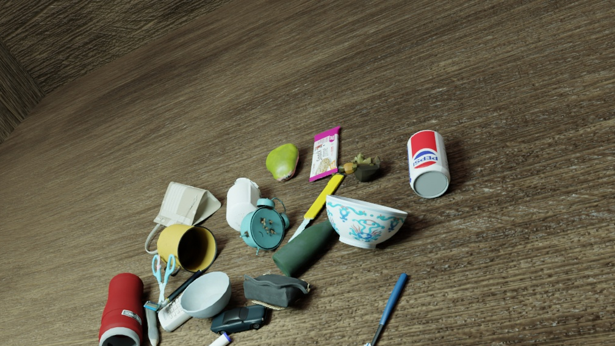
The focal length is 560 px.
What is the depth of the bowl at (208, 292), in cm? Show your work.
Edge pixels: (179, 297), (230, 297)
Actual size across the view ≈ 9.7 cm
Size in the image = 230 - 179 = 51 px
Depth = focal length · actual size / size in the image = 560 · 9.7 / 51 = 106.5 cm
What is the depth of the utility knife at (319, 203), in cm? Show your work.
Edge pixels: (340, 173), (291, 241)
Actual size across the view ≈ 17.4 cm
Size in the image = √((340 - 291)² + (241 - 173)²) = 84 px
Depth = focal length · actual size / size in the image = 560 · 17.4 / 84 = 116.0 cm
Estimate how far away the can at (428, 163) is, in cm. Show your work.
Edge pixels: (426, 129), (431, 198)
Actual size across the view ≈ 12.8 cm
Size in the image = √((431 - 426)² + (198 - 129)²) = 69 px
Depth = focal length · actual size / size in the image = 560 · 12.8 / 69 = 103.9 cm
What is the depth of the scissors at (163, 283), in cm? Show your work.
Edge pixels: (159, 254), (159, 305)
Actual size across the view ≈ 10.7 cm
Size in the image = 305 - 254 = 51 px
Depth = focal length · actual size / size in the image = 560 · 10.7 / 51 = 117.5 cm
